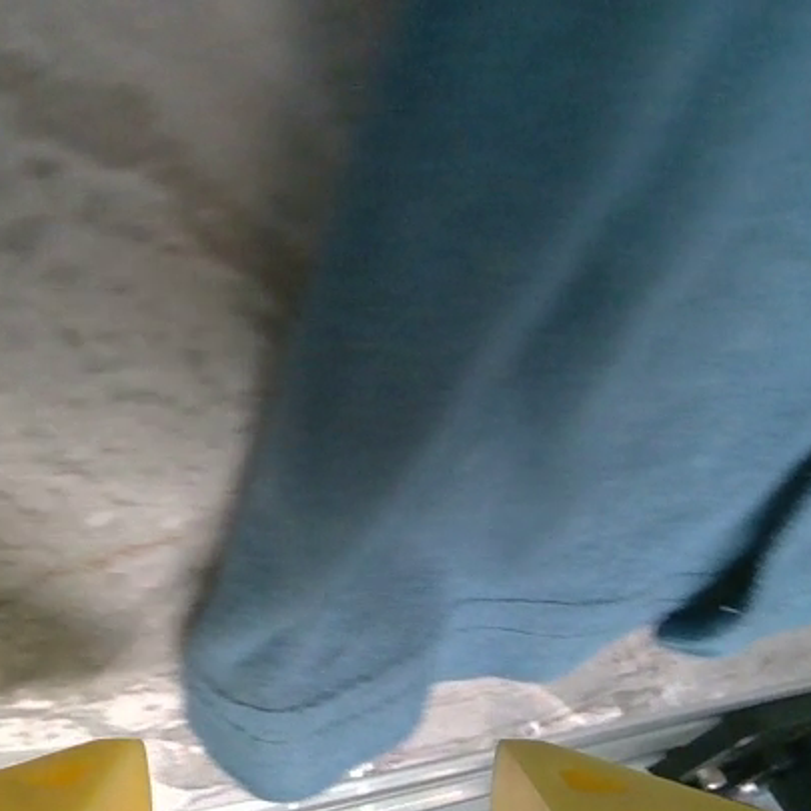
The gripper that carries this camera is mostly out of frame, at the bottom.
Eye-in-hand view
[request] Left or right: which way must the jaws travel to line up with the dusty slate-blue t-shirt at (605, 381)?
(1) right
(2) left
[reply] 1
